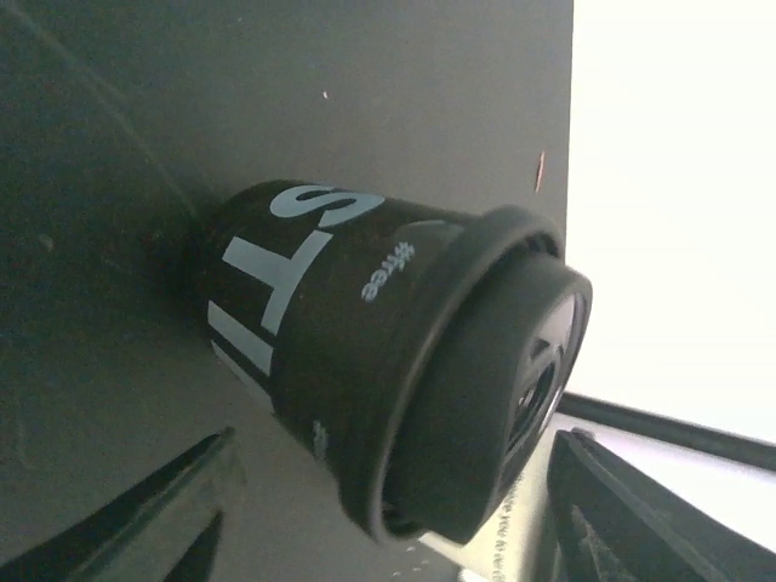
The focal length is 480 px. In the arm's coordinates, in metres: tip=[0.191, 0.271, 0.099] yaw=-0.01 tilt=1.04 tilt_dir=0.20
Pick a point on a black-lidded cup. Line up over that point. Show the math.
Black-lidded cup: pixel (408, 334)
Going straight down, the gripper lands at: (396, 457)
Offset right in the picture ≈ -0.004 m
Offset up in the picture ≈ 0.028 m
Picture right, in the arm's axes = (cos(yaw), sin(yaw)) = (cos(-0.01), sin(-0.01)) = (1.000, -0.010)
Picture up, in the arm's axes = (-sin(yaw), cos(yaw)) = (0.010, 1.000)
Move = offset right × picture right + offset up × picture up = -0.004 × (1.000, -0.010) + 0.028 × (0.010, 1.000) = (-0.004, 0.028) m
Goal = tip + move = (0.191, 0.271) + (-0.004, 0.028) = (0.187, 0.299) m
Distance to move = √((-0.004)² + 0.028²) = 0.028 m
Already lined up (within 0.02 m)? 0.028 ≥ 0.02, so no
